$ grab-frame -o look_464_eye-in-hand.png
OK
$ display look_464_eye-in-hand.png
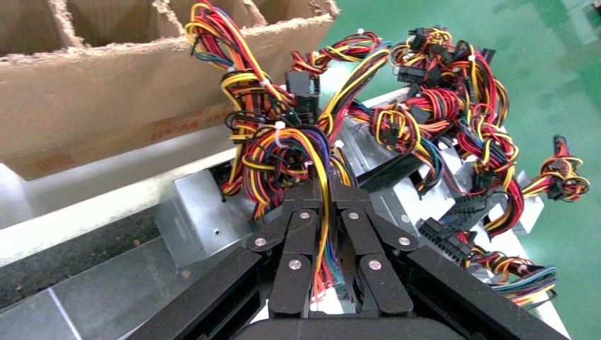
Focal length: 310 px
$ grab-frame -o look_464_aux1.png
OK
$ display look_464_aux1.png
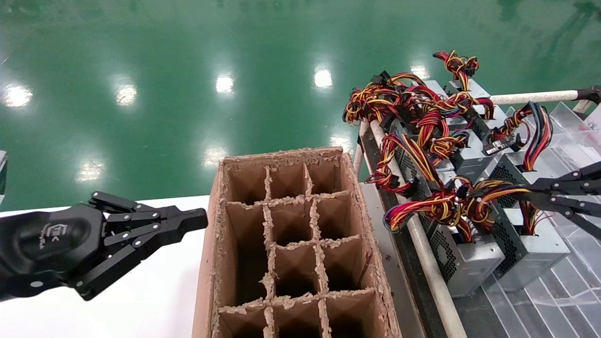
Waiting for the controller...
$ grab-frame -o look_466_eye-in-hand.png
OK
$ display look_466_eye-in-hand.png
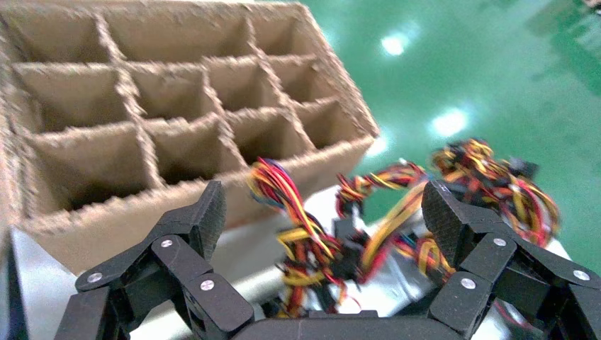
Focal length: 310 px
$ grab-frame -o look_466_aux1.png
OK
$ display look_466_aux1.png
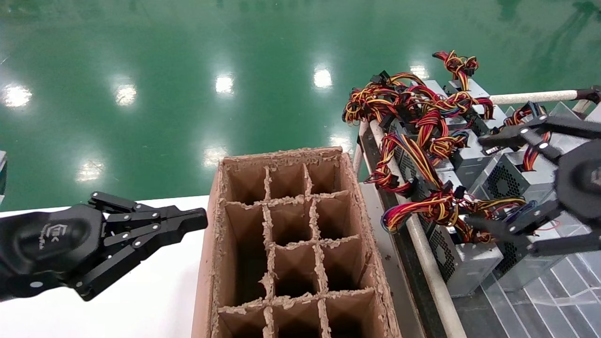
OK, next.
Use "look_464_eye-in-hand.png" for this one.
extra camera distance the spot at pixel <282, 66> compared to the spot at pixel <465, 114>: 9.5 centimeters
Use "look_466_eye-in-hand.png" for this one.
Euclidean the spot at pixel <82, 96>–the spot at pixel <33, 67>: 5.3 centimeters
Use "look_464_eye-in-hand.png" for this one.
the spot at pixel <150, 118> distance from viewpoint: 36.7 centimeters
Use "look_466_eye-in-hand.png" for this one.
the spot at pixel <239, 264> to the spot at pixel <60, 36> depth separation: 15.4 centimeters
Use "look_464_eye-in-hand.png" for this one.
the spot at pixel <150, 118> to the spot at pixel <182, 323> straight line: 34.7 centimeters
